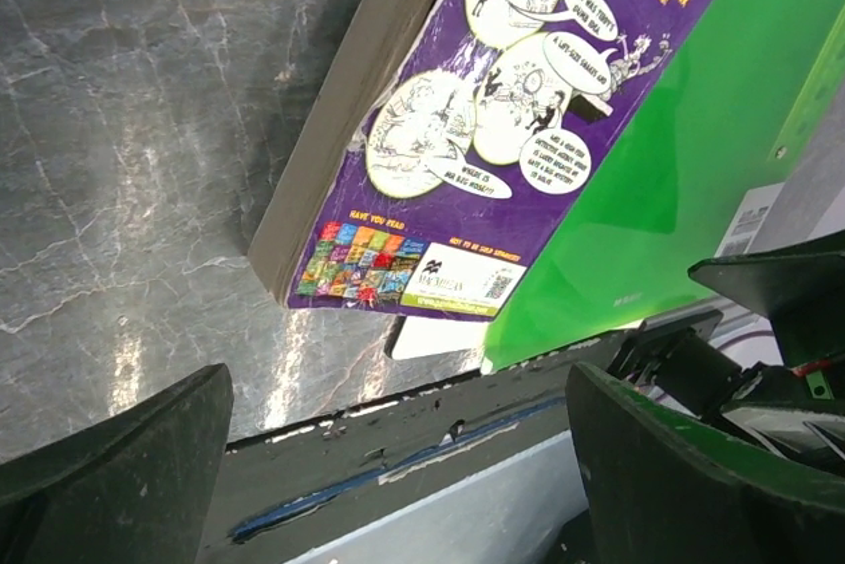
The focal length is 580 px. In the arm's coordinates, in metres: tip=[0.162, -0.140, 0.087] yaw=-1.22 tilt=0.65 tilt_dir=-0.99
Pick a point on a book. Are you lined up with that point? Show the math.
Book: pixel (497, 70)
Going straight down, the gripper lands at: (295, 265)
Offset right in the image ≈ 0.078 m
Offset up in the image ≈ 0.044 m
Image right, in the arm's axes = (cos(yaw), sin(yaw)) = (cos(-1.22), sin(-1.22)) = (0.344, -0.939)
Image up, in the arm's axes = (-sin(yaw), cos(yaw)) = (0.939, 0.344)
Move = offset right · image right + offset up · image up = 0.078 · (0.344, -0.939) + 0.044 · (0.939, 0.344) = (0.068, -0.058) m
Target = tip + move = (0.162, -0.140) + (0.068, -0.058) = (0.230, -0.198) m
Distance to move = √(0.068² + (-0.058)²) = 0.089 m
Lined up (within 0.02 m)? 0.089 ≥ 0.02, so no
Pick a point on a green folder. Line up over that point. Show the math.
Green folder: pixel (714, 138)
Going straight down, the gripper lands at: (295, 265)
Offset right in the image ≈ 0.265 m
Offset up in the image ≈ -0.039 m (as if seen from straight overhead; perspective puts the point's pixel above the landing spot)
Image right, in the arm's axes = (cos(yaw), sin(yaw)) = (cos(-1.22), sin(-1.22)) = (0.344, -0.939)
Image up, in the arm's axes = (-sin(yaw), cos(yaw)) = (0.939, 0.344)
Move = offset right · image right + offset up · image up = 0.265 · (0.344, -0.939) + (-0.039) · (0.939, 0.344) = (0.055, -0.262) m
Target = tip + move = (0.162, -0.140) + (0.055, -0.262) = (0.217, -0.402) m
Distance to move = √(0.055² + (-0.262)²) = 0.268 m
Already lined up (within 0.02 m)? 0.268 ≥ 0.02, so no
